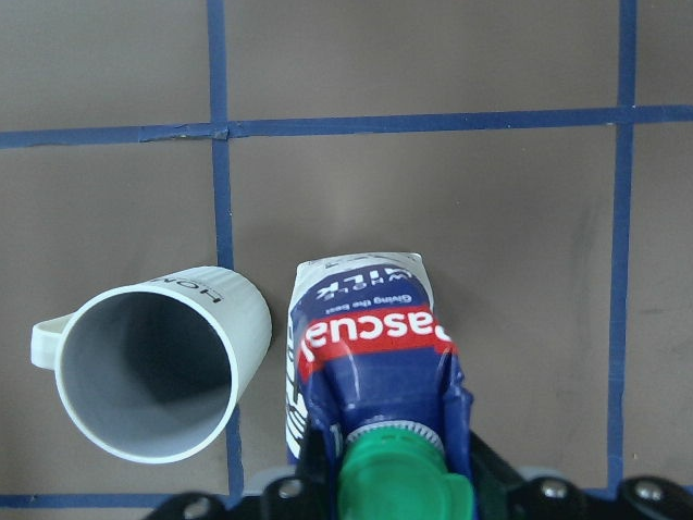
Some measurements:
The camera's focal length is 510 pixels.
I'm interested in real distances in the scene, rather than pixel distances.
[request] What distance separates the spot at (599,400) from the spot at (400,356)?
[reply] around 235 mm
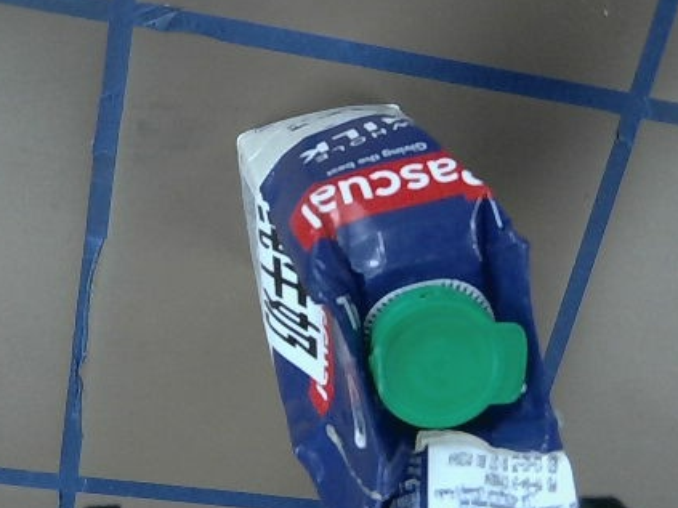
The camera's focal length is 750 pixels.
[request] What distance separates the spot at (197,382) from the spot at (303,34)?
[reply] around 178 mm
